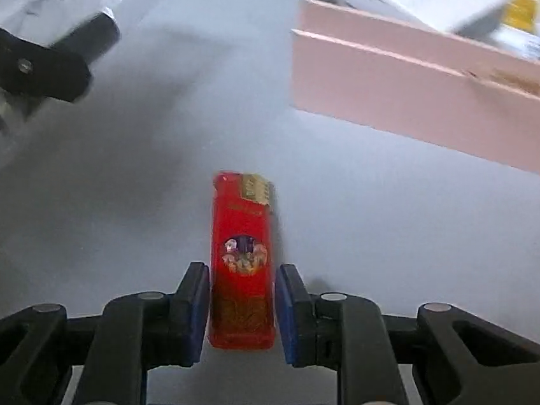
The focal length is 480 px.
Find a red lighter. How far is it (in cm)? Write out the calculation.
Pixel: (241, 262)
Opposite edges: (211, 261), (273, 261)
Apparent size = 273 - 211 = 62 px
True size: about 2.1 cm
Distance from the camera = focal length * true size / apparent size = 480 * 2.1 / 62 = 16.3 cm
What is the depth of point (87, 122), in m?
0.242
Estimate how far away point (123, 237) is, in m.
0.199
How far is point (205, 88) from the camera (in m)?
0.253
